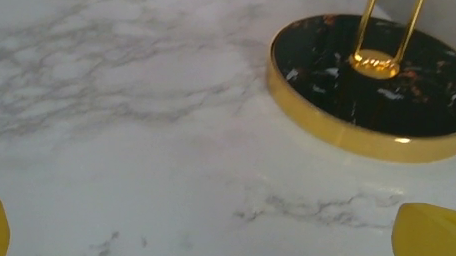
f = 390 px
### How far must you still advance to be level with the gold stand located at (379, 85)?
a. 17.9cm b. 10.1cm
a.

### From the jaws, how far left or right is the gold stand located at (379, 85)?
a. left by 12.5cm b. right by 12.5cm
b.

